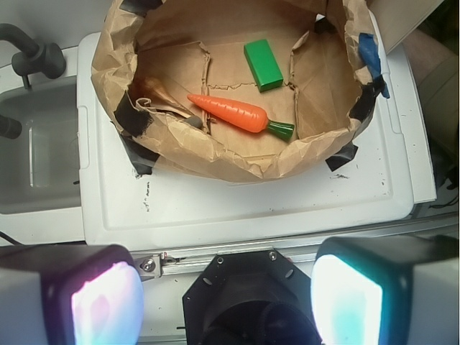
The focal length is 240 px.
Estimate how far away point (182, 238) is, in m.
0.29
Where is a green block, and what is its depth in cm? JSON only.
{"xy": [261, 64], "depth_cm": 28.6}
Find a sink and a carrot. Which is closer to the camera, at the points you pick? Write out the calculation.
Sink: pixel (36, 158), depth ≈ 32.8 cm
Carrot: pixel (237, 114), depth ≈ 27.2 cm
Comparison: 27.2 < 32.8
Closer to the camera: carrot
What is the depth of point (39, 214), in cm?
31.0
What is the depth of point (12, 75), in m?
0.34
